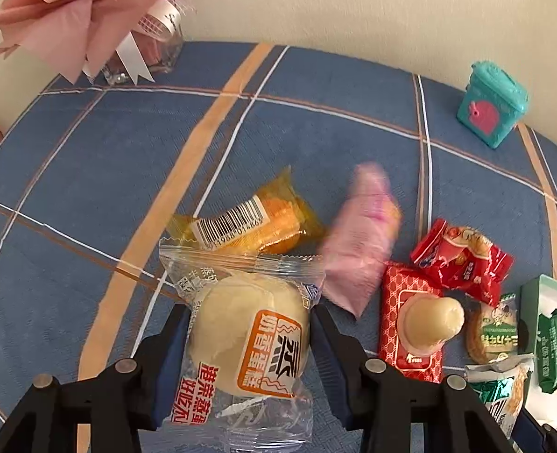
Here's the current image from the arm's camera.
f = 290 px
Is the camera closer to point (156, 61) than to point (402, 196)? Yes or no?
no
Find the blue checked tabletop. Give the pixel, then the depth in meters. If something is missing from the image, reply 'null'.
(85, 179), 0.259 m
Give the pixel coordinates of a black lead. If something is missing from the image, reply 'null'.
null
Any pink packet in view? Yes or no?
yes
